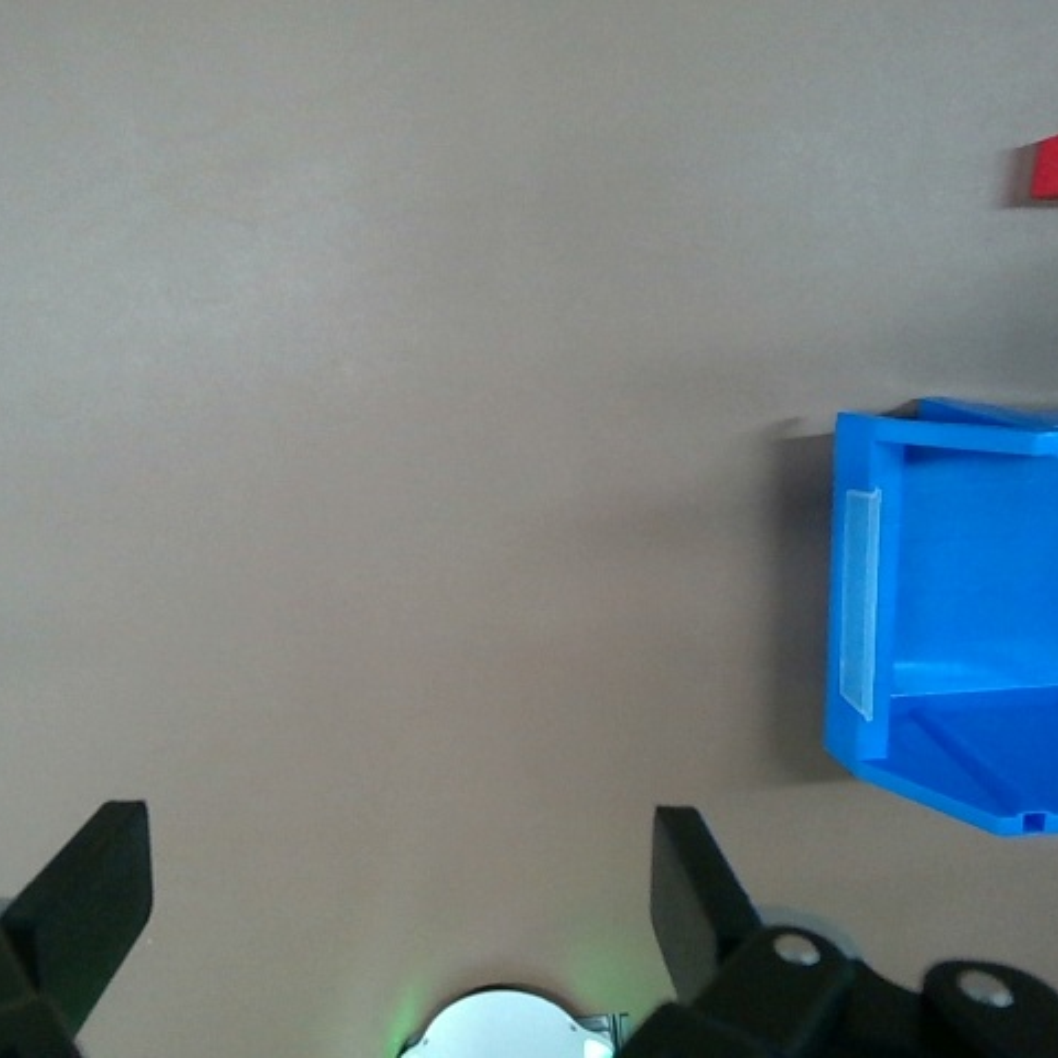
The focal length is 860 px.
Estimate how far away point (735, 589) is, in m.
0.600
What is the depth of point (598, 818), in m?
0.651
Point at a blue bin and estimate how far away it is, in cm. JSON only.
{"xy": [990, 666], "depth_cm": 60.8}
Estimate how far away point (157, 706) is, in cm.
64.4
